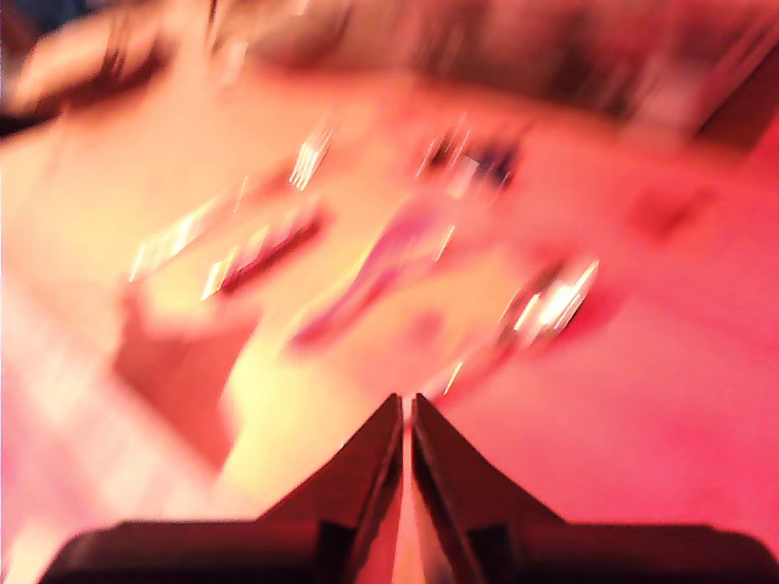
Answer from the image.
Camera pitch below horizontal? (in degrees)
47°
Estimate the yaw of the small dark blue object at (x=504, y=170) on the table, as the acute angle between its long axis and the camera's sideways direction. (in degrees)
62°
